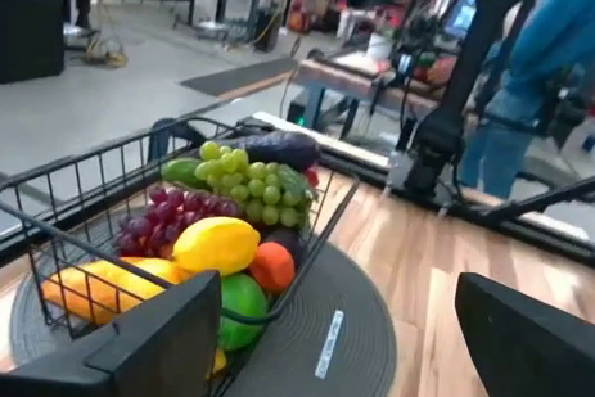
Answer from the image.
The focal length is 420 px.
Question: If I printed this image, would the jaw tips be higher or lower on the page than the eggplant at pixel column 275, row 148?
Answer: The jaw tips are lower in the image.

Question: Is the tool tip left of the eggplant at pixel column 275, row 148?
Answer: nope

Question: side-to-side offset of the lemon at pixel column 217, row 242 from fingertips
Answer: Measured left/right from the fingertips, the lemon at pixel column 217, row 242 sits 0.081 m to the left.

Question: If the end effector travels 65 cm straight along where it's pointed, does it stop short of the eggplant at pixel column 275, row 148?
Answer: nope

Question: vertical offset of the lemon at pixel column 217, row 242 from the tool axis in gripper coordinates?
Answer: The TCP, moving up or down in gripper coordinates to center on the lemon at pixel column 217, row 242, needs to go 0.070 m down.

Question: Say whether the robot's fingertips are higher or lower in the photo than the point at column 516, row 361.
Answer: The robot's fingertips are higher in the photo.

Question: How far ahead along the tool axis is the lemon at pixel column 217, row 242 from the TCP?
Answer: In the pointing direction, the distance still to close between the jaws and the lemon at pixel column 217, row 242 is 0.197 m.

